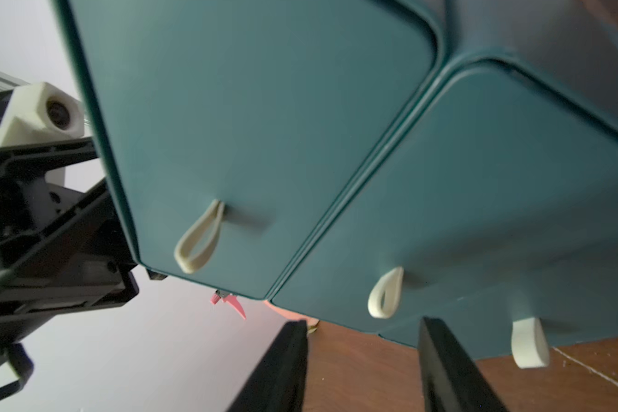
(1) How big is the sideways gap from the hand to the white tab handle at 210,220, and which way?
A) 0.047 metres to the right B) 0.047 metres to the left
Solution: B
(2) How far vertically does the drawer at 508,184 sit from the gripper's forward line, in the gripper's own frame?
A) 0.049 metres down B) 0.049 metres up
Solution: B
(3) find the forward offset of the white tab handle at 210,220 from the fingertips along the gripper's axis
Solution: 0.023 metres
(4) In the gripper's frame of reference, is the white tab handle at 210,220 up or down from the jaws' axis, and how much?
A) 0.024 metres up B) 0.024 metres down
Solution: A
(5) To center the gripper on the drawer at 508,184, go left or right?
A) left B) right
Solution: B
